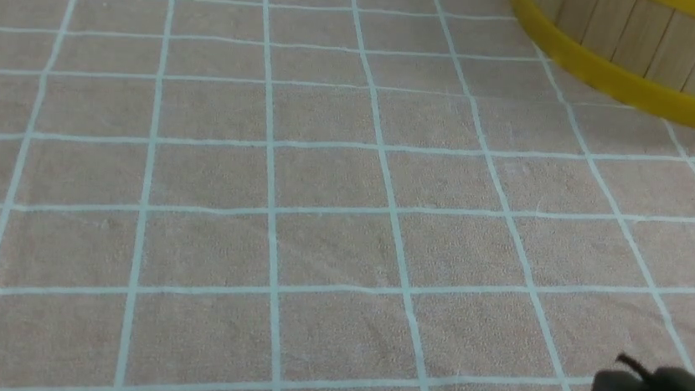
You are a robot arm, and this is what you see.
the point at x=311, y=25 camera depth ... 16.2 inches
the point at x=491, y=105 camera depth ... 14.8 inches
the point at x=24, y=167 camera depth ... 11.8 inches
